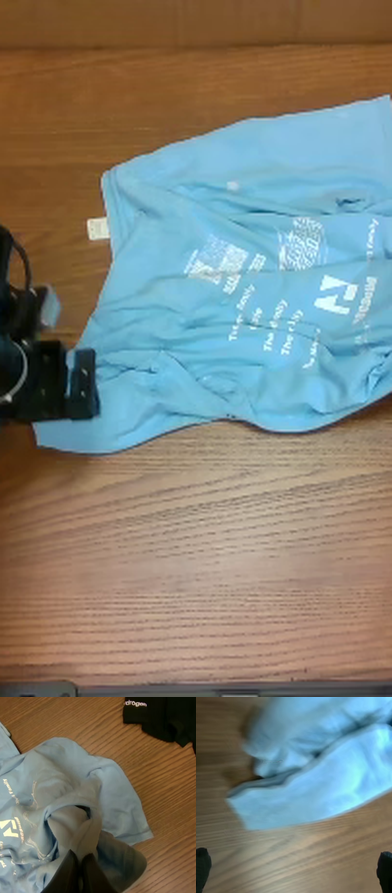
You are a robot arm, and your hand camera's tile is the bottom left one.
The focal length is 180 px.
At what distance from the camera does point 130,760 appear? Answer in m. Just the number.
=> 0.352
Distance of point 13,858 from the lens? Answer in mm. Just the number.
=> 342
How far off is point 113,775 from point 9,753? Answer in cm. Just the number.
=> 21.8
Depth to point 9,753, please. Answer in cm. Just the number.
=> 35.1
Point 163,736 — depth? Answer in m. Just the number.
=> 0.343
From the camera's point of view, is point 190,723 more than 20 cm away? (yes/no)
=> Yes.
